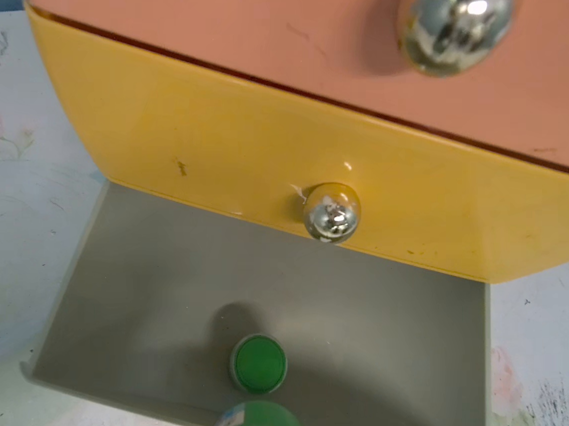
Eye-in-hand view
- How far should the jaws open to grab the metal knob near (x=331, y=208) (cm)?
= 2.1
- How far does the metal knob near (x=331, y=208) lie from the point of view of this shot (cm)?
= 12.7
